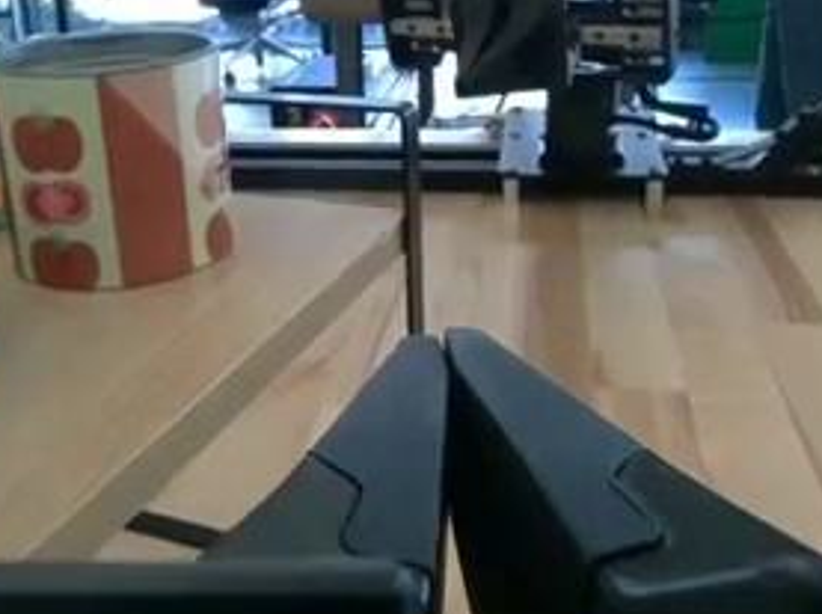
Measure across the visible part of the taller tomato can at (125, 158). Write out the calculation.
Actual span ≈ 5.7 cm
Edges: (1, 171), (225, 148)
Span in the image = √((225 − 1)² + (171 − 148)²) = 225 px
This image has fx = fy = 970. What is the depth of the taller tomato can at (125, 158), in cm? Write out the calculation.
Distance from the camera = focal length × actual span ÷ span in the image = 970 × 5.7 ÷ 225 = 24.6 cm
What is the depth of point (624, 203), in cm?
72.2
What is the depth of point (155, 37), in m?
0.28
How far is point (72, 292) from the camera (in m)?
0.25
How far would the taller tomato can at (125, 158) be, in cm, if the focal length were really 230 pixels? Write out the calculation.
Distance from the camera = focal length × actual span ÷ span in the image = 230 × 5.7 ÷ 225 = 5.8 cm
